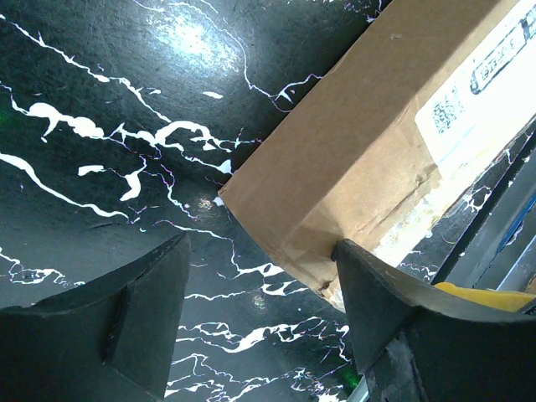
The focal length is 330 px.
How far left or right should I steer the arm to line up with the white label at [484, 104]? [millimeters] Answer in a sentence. The horizontal offset in the image from the tool tip to the white label at [484, 104] is 97 mm to the right.
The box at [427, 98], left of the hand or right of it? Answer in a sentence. Relative to my fingers, the box at [427, 98] is on my right.
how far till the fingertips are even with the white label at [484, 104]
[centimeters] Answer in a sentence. The fingertips would draw level with the white label at [484, 104] after a forward move of 4.5 cm.
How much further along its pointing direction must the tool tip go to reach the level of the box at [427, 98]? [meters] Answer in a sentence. In the gripper's forward direction, the gap from the tips to the box at [427, 98] measures 0.033 m.
